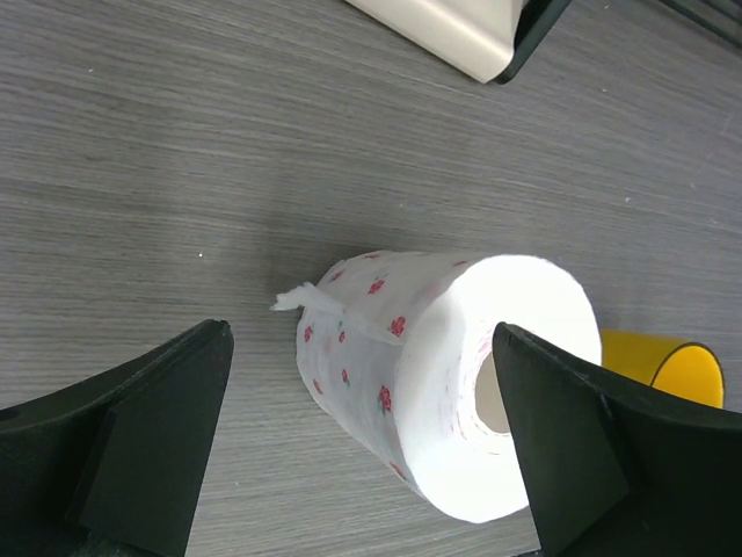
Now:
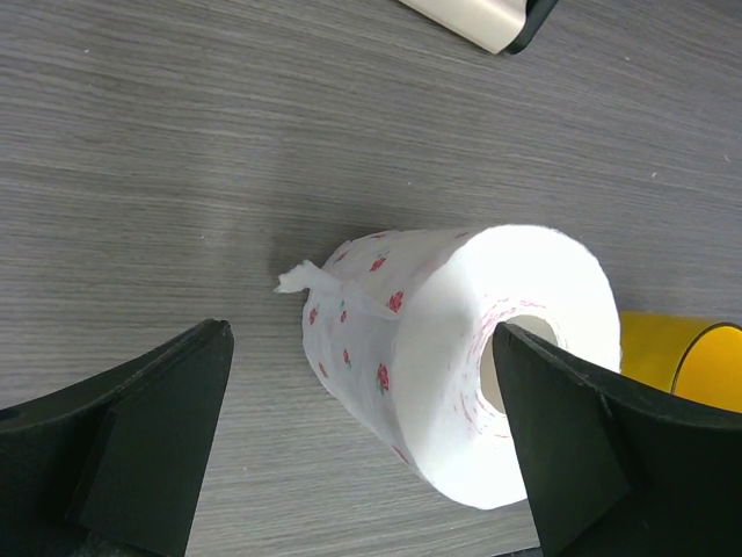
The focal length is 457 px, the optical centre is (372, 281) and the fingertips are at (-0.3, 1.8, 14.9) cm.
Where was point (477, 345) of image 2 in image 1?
[473, 368]
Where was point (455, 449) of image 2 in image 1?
[451, 465]
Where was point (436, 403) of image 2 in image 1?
[435, 423]
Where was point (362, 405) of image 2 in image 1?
[360, 423]
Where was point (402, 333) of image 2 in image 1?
[405, 357]
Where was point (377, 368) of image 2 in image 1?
[379, 389]
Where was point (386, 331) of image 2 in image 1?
[388, 354]
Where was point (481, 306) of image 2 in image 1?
[478, 331]
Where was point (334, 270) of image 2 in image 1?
[330, 290]
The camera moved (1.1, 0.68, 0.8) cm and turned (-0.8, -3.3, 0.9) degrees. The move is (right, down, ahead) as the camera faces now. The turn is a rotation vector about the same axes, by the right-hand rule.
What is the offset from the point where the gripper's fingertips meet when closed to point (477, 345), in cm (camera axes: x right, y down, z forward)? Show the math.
Same point in image 1: (473, 368)
Lens distortion: small
Without the rotation = (473, 368) rotated by (0.8, 3.3, -0.9) degrees = (502, 361)
Parallax in x = 502 - 477 = 25 px
Pixels from centre = 502 - 372 = 130 px
Depth = (focal length · move right - pixels from centre · move ahead) / parallax = (457 · 1.1 - 130 · 0.8) / 25 = (502.7 - 104) / 25 = 398.7 / 25 = 15.9 cm
Right of the camera = (x - centre x) · depth / focal length = (477 - 372) · 15.9 / 457 = 3.7 cm
Down from the camera = (y - centre y) · depth / focal length = (345 - 281) · 15.9 / 457 = 2.2 cm
From the fingertips = (right, down, depth) - fingertips = (3.7, 2.2, 15.9) - (-0.3, 1.8, 14.9) = (4.0, 0.4, 1.0) cm
Between the fingers? maybe
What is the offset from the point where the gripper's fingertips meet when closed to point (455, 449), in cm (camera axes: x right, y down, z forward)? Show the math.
Same point in image 1: (451, 465)
Lens distortion: small
Without the rotation = (451, 465) rotated by (0.8, 3.3, -0.9) degrees = (481, 458)
Parallax in x = 481 - 455 = 26 px
Pixels from centre = 481 - 372 = 109 px
Depth = (focal length · move right - pixels from centre · move ahead) / parallax = (457 · 1.1 - 109 · 0.8) / 26 = (502.7 - 87.2) / 26 = 415.5 / 26 = 16.0 cm
Right of the camera = (x - centre x) · depth / focal length = (455 - 372) · 16.0 / 457 = 2.9 cm
Down from the camera = (y - centre y) · depth / focal length = (449 - 281) · 16.0 / 457 = 5.9 cm
From the fingertips = (right, down, depth) - fingertips = (2.9, 5.9, 16.0) - (-0.3, 1.8, 14.9) = (3.2, 4.1, 1.1) cm
Between the fingers? no
